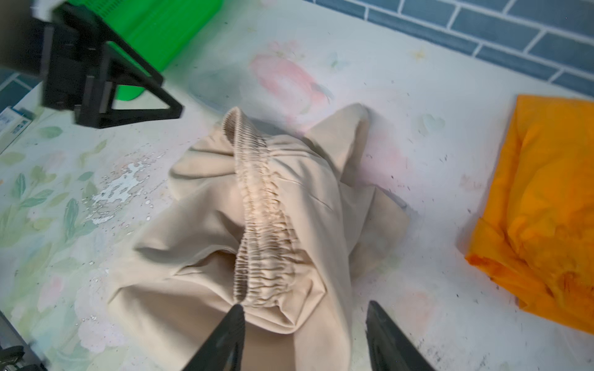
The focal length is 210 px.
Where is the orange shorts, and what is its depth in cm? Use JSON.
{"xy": [546, 209], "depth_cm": 23.8}
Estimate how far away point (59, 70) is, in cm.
16.4
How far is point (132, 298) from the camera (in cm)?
19.9
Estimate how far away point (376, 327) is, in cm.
8.0
